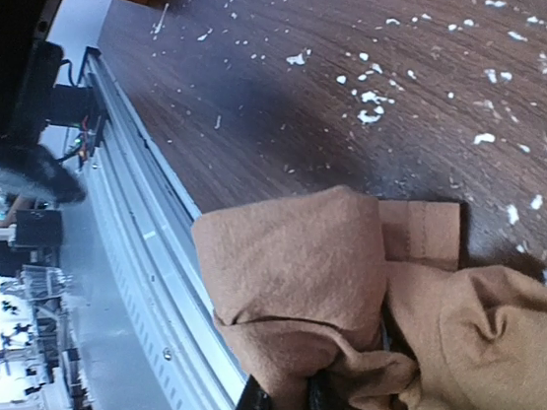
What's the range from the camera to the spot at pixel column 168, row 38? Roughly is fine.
257 mm

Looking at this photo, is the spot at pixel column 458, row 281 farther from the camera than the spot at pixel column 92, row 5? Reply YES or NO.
NO

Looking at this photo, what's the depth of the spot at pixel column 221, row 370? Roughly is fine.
184 mm

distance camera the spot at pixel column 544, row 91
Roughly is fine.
71 mm

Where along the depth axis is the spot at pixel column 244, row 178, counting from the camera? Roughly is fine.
169 mm

